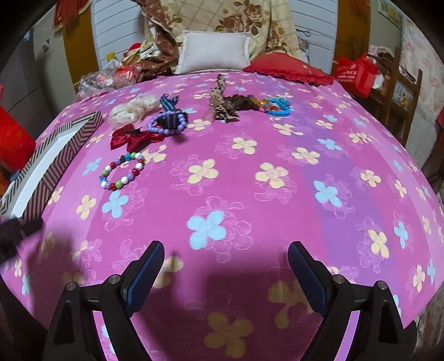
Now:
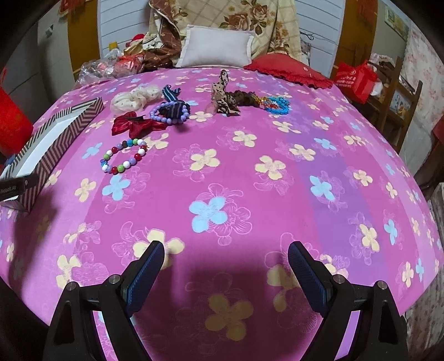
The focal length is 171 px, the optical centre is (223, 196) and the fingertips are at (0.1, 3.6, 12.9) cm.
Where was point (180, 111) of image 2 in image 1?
[177, 121]
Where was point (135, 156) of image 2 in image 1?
[133, 171]
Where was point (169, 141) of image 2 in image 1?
[167, 153]
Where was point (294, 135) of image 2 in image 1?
[297, 138]
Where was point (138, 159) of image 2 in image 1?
[136, 173]
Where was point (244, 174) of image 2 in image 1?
[243, 184]
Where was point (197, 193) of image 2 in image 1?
[195, 207]
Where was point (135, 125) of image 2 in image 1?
[132, 139]
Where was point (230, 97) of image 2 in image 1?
[228, 102]
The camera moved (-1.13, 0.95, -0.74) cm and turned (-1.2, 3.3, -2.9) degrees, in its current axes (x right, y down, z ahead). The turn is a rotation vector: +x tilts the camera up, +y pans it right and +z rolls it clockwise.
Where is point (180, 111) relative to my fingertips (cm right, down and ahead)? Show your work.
Match in image 1: (177, 121)
Lens distortion: too large to triangulate
Depth by eye ≈ 25.8 cm
Right of the camera ≈ -7.3 cm
Down from the camera ≈ -14.6 cm
From the fingertips = (right, down, depth) - fingertips = (-7.3, -14.6, 25.8) - (0.1, 3.6, 12.9) = (-7.4, -18.2, 12.9) cm
Is that point where the fingertips would close? no
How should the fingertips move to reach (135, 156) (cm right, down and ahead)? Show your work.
Match in image 1: (133, 171)
Lens distortion: significant, but it mostly cancels in the depth
Corrected for the turn = (133, 171) rotated by (1.2, -3.3, 2.9) degrees = (121, 161)
Disparity in x = 121 - 135 = -14 px
Pixels from centre = 121 - 223 = -102 px
Depth = (focal length × move right - pixels from centre × move ahead) / disparity = (171 × (-1.13) - (-102) × (-0.74)) / (-14) = (-193.23 - 75.48) / (-14) = -268.71 / (-14) = 19.2 cm
Right of the camera ≈ -11.1 cm
Down from the camera ≈ -5.1 cm
From the fingertips = (right, down, depth) - fingertips = (-11.1, -5.1, 19.2) - (0.1, 3.6, 12.9) = (-11.2, -8.7, 6.3) cm
Is that point where the fingertips would close? no
